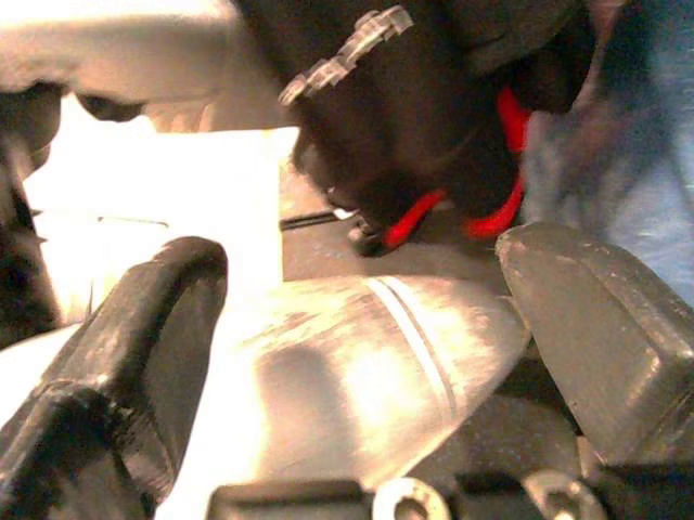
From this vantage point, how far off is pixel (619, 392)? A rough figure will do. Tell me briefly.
Pixel (619, 392) appears at a camera distance of 7 cm.
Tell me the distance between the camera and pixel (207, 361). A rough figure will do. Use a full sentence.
In this image, the depth of pixel (207, 361) is roughly 8 cm.
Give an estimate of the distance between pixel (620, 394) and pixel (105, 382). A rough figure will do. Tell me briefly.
The 3D distance between pixel (620, 394) and pixel (105, 382) comes to 7 cm.
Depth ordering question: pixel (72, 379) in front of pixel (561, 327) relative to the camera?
Yes
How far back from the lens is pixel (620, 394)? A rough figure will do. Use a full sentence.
From where the picture was taken, pixel (620, 394) is about 7 cm away.
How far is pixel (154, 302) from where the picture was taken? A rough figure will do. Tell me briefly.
The scene depth at pixel (154, 302) is 7 cm.
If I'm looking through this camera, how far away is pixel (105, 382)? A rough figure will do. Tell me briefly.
From the lens, pixel (105, 382) is about 6 cm away.
